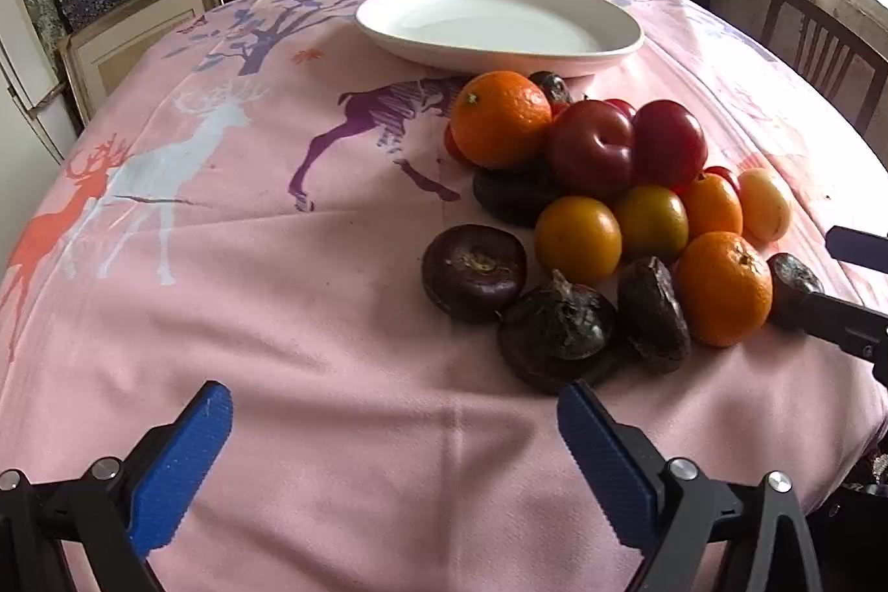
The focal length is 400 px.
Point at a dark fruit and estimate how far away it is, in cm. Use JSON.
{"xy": [472, 267], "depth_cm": 14.7}
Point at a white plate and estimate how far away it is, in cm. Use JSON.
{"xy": [469, 24], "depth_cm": 32.2}
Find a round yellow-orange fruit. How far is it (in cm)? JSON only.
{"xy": [721, 279], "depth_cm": 10.8}
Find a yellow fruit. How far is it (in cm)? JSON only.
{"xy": [577, 238], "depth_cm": 13.4}
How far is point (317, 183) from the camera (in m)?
0.217
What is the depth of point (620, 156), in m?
0.132
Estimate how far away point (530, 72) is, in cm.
22.7
